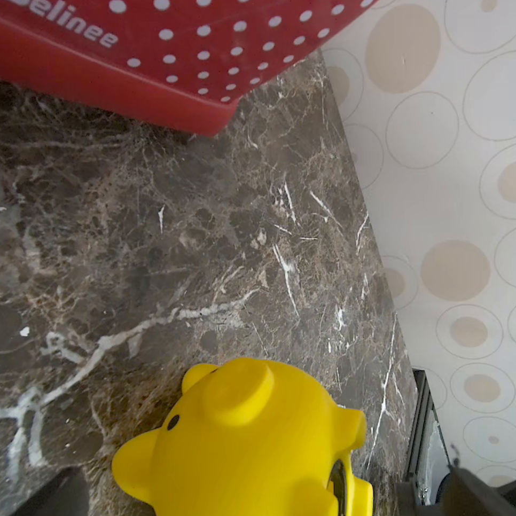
1. left/right + up/down from the gripper axis to the yellow piggy bank seen at 253,489
No need to be exact.
I'd say 0 centimeters left and 4 centimeters down.
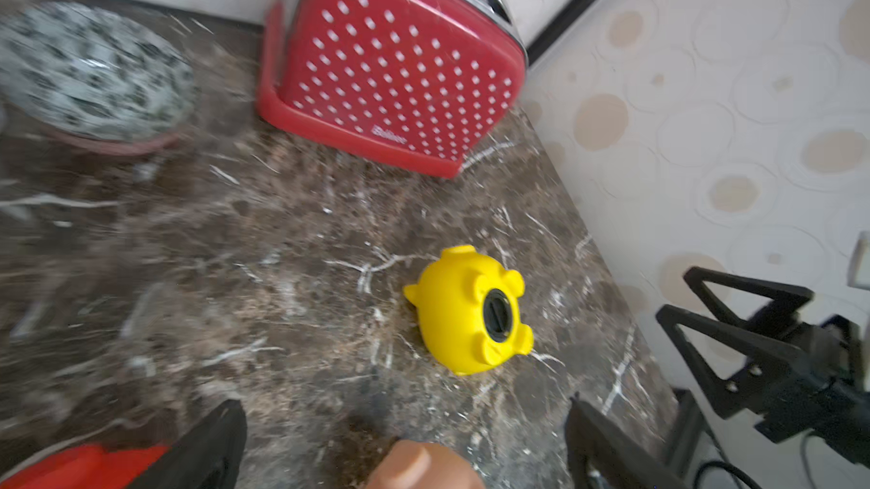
2. left/right + up/down from the gripper axis to the pink pig seen at 423,486
No need to be exact.
I'd say 1 centimeter right and 15 centimeters down.
